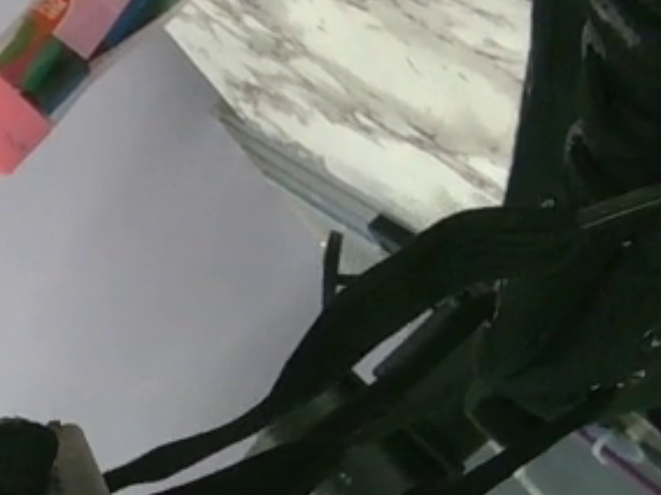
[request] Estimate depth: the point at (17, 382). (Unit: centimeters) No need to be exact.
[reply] Somewhere near 73cm.
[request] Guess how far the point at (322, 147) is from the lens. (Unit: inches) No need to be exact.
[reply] The depth is 22in.
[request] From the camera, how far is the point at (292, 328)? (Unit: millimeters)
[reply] It's 835mm away.
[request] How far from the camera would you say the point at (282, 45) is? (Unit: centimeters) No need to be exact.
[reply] 45cm.
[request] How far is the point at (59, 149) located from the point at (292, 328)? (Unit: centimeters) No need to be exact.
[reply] Around 26cm, point to point.
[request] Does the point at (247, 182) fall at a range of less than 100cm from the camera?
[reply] Yes
